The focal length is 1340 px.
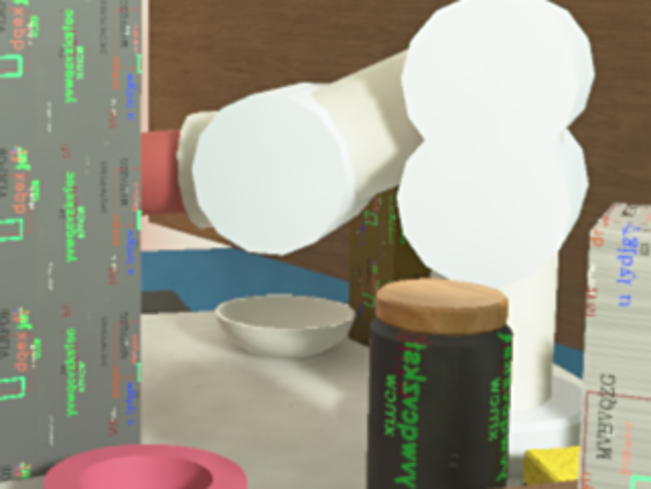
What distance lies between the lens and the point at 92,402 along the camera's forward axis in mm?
832

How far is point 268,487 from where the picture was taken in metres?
0.82

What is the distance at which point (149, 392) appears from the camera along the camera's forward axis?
1.00 metres

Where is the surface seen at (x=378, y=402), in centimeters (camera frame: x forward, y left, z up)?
(74.5, -2.8, -8.6)

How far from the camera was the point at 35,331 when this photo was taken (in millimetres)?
804

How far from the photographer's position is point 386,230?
3.595ft

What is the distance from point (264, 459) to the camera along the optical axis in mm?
867

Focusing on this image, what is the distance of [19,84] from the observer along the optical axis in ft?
2.53

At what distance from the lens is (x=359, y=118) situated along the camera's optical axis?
86.3 cm

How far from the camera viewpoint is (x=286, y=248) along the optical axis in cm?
87.7
